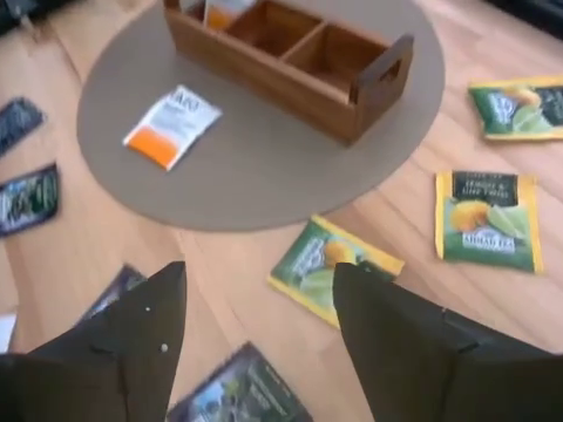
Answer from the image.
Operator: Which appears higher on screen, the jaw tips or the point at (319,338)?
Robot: the jaw tips
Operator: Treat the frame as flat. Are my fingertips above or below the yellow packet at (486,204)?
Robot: below
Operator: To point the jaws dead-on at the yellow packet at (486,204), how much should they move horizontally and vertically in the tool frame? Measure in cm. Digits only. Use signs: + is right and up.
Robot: 17.7, -3.5
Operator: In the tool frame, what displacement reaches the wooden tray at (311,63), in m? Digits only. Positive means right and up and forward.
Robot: 0.065, 0.062, 0.287
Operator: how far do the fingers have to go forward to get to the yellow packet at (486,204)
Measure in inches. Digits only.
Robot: 6.6
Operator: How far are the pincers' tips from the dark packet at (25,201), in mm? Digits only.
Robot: 339
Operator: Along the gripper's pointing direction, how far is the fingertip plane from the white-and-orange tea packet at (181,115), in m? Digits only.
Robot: 0.295
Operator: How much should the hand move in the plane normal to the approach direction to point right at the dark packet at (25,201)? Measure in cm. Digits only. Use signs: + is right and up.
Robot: -21.2, -6.3
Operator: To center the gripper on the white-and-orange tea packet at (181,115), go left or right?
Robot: left
